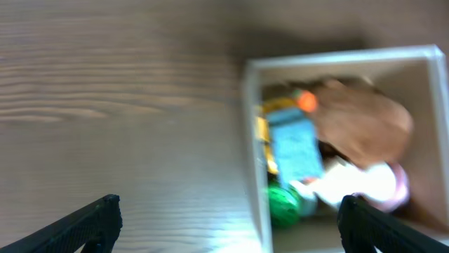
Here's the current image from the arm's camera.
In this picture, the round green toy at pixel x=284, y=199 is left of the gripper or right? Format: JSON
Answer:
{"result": "right"}
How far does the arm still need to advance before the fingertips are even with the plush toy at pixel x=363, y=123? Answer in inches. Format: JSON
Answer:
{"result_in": 5.4}
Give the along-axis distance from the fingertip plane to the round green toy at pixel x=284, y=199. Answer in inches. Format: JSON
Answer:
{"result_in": 5.4}
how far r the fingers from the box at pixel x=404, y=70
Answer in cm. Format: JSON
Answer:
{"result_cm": 27.3}
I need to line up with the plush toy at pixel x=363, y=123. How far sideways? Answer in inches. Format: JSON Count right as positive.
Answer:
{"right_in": 5.5}
